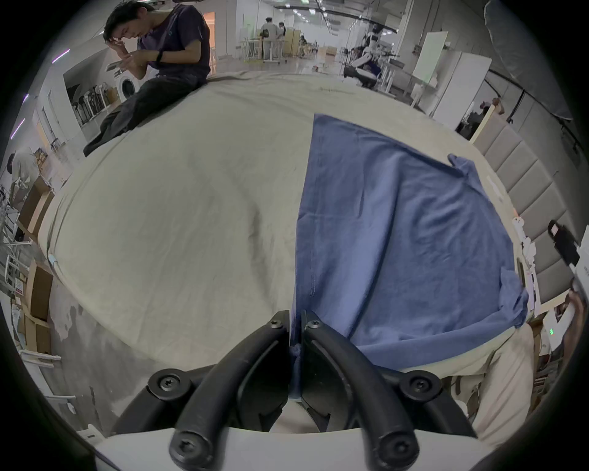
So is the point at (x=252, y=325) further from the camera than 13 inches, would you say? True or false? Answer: false
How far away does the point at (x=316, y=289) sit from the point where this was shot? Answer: Somewhere near 6.4 inches.
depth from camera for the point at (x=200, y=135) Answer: About 11.0 inches.
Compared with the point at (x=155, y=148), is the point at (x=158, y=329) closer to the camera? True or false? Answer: true
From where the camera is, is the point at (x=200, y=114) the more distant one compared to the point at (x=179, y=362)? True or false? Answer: true
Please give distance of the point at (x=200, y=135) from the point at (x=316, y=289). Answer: Straight line: 13.8 inches.
